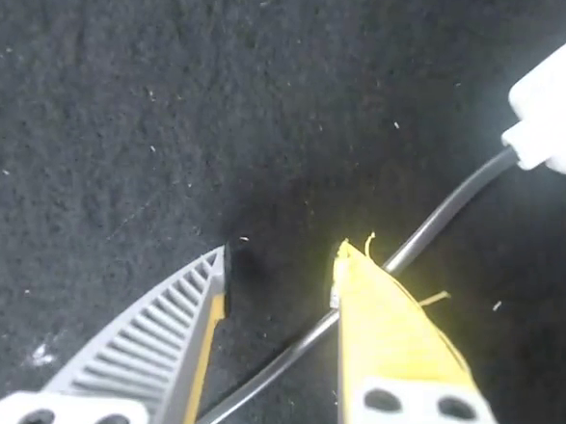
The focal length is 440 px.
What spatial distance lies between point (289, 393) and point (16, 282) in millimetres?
87

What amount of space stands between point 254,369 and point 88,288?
0.179 ft

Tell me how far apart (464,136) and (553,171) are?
2.8 cm

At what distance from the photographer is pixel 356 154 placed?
4.86 inches

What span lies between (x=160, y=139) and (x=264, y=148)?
0.095 ft

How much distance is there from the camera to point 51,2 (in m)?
0.113

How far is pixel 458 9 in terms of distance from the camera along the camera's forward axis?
0.117 meters

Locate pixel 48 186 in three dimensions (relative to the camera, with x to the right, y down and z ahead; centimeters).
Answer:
(-6.6, -0.7, 12.2)

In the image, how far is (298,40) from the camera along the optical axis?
0.384ft

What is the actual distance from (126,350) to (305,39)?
0.287ft

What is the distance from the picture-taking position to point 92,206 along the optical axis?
123 millimetres

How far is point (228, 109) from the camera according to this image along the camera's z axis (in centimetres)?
12.0

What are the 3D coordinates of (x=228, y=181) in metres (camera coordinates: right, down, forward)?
(-0.016, -0.009, 0.123)

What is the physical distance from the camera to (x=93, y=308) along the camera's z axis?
5.06 inches

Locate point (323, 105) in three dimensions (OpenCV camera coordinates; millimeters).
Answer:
(11, -29, 120)

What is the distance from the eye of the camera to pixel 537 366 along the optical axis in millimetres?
136

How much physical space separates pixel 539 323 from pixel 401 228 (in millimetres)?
51

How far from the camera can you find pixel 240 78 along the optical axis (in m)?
0.118
